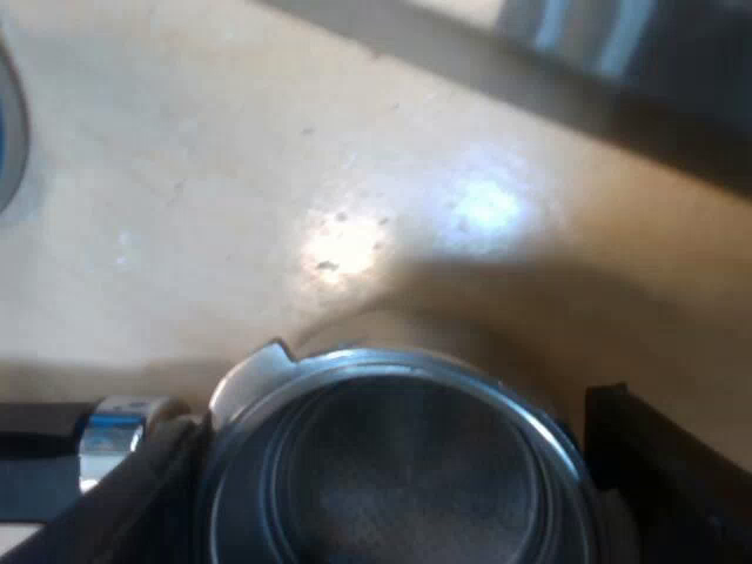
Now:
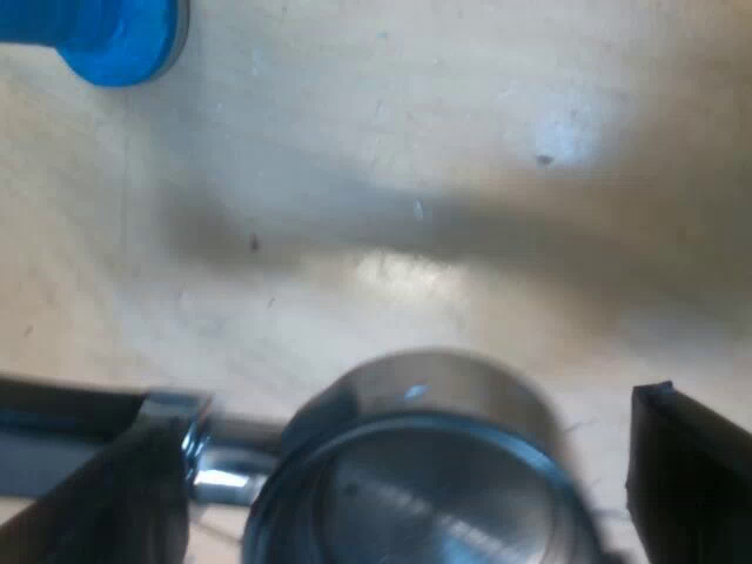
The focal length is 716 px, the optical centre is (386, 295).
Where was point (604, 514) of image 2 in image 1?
out of view
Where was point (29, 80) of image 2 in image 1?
out of view
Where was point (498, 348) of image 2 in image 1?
out of view
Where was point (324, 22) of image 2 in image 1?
[247, 220]
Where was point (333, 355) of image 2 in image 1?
out of view
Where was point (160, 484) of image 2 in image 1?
on the gripper
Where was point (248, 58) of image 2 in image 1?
[119, 236]
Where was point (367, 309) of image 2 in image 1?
out of view
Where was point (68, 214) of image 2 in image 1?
out of view
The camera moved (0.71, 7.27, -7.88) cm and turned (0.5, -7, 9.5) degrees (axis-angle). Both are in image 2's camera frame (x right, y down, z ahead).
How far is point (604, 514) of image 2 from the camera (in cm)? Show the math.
Same point in image 1: out of view, so can't triangulate
Estimated depth ≈ 23.5 cm
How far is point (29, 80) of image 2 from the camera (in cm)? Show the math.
Same point in image 1: out of view, so can't triangulate
Estimated depth ≈ 26.2 cm
